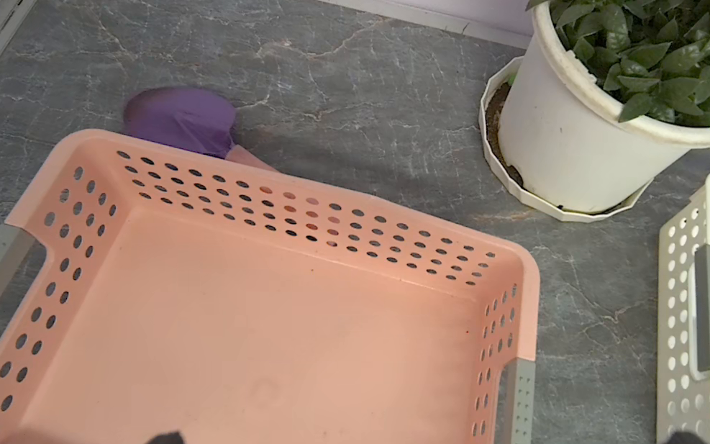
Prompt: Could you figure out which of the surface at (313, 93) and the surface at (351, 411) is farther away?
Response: The surface at (313, 93).

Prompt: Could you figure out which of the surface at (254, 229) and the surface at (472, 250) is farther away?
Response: The surface at (254, 229).

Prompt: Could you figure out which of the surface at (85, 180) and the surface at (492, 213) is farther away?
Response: The surface at (492, 213).

